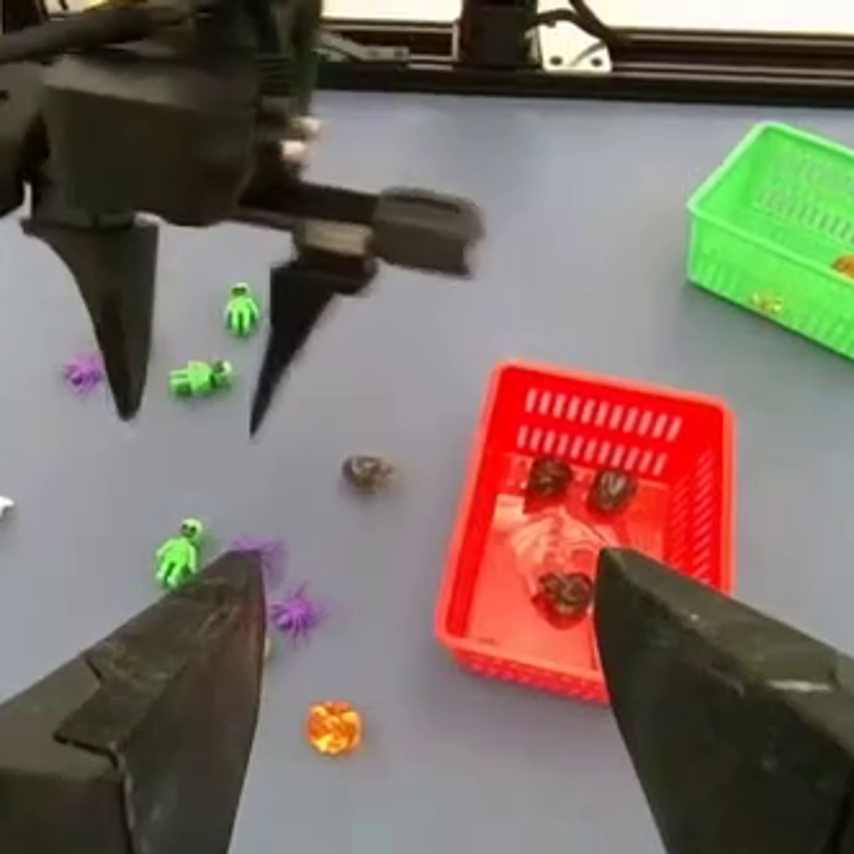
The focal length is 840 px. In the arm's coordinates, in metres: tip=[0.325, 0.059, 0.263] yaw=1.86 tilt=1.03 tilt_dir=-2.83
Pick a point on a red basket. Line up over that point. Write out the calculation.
Red basket: at (518, 572)
Going straight down, the gripper lands: below the image
Gap right in the image ≈ 0.063 m
Gap up in the image ≈ 0.155 m
Image right, in the arm's axes = (cos(yaw), sin(yaw)) = (cos(1.86), sin(1.86)) = (-0.285, 0.958)
Image up, in the arm's axes = (-sin(yaw), cos(yaw)) = (-0.958, -0.285)
Move = gap right · image right + gap up · image up = 0.063 · (-0.285, 0.958) + 0.155 · (-0.958, -0.285) = (-0.166, 0.016) m
Goal = tip + move = (0.325, 0.059) + (-0.166, 0.016) = (0.159, 0.075) m
Distance to move = √((-0.166)² + 0.016²) = 0.167 m
Lined up before the move (within 0.02 m)? 0.167 ≥ 0.02, so no
